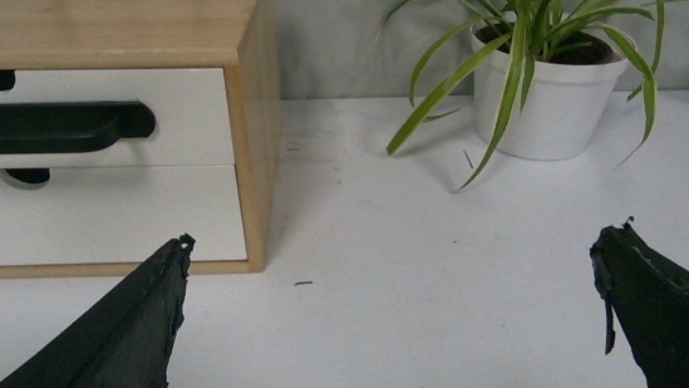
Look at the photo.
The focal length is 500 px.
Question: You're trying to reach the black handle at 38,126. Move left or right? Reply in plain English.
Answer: Left, I think.

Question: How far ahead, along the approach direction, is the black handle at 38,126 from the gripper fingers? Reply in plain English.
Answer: 8.3 inches along the approach axis.

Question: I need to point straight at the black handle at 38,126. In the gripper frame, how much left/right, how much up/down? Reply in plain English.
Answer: Go 8.0 inches to the left and 3.6 inches down.

